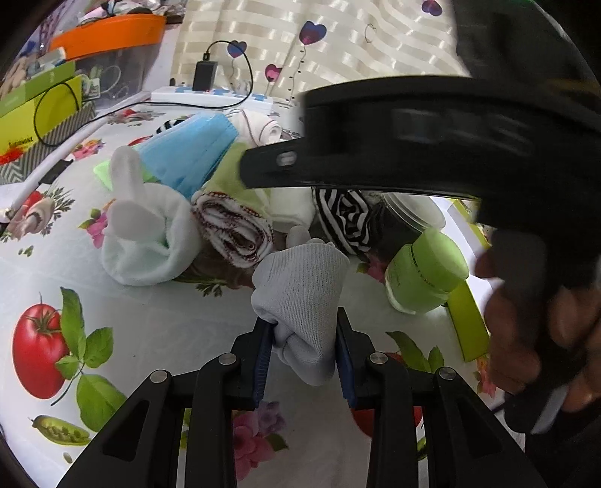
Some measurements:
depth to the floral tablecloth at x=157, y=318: 11.6 centimetres
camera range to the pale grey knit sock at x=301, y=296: 9.7 centimetres
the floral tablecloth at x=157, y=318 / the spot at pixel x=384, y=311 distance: 16.4 centimetres
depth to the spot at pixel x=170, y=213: 10.6 centimetres
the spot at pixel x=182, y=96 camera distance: 32.7 centimetres
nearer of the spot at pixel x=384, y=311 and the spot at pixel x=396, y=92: the spot at pixel x=396, y=92
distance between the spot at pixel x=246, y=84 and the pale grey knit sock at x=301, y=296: 56.6 centimetres
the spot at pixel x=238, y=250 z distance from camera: 12.2 centimetres
